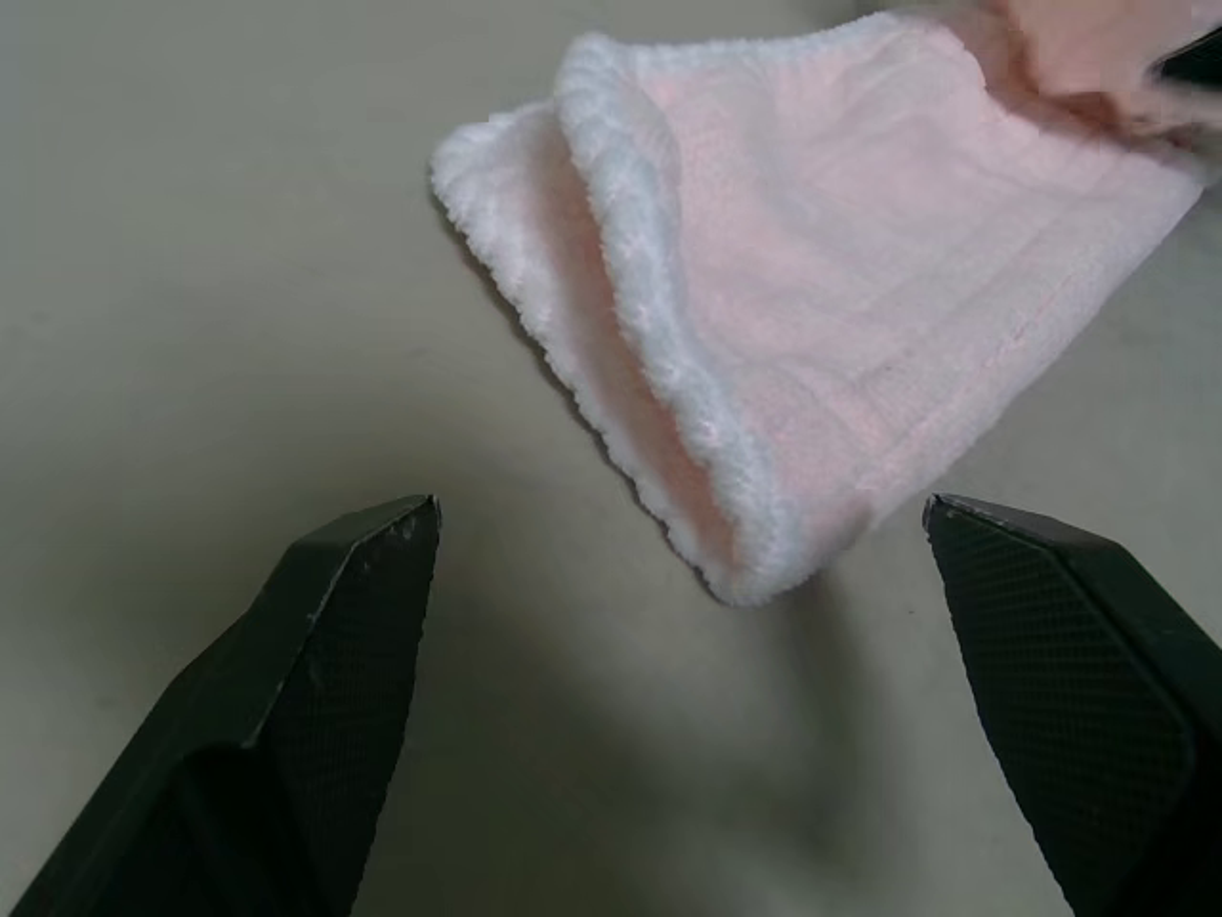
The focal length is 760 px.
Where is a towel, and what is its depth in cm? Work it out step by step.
Location: (795, 258)
Edge pixels: (694, 46), (986, 427)
Size in the image = √((986 - 694)² + (427 - 46)²) = 480 px
True size ≈ 9.9 cm
Depth = focal length · true size / size in the image = 760 · 9.9 / 480 = 15.7 cm
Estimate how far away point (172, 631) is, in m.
0.088
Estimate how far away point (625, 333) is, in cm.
10.3
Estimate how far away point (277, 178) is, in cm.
13.2
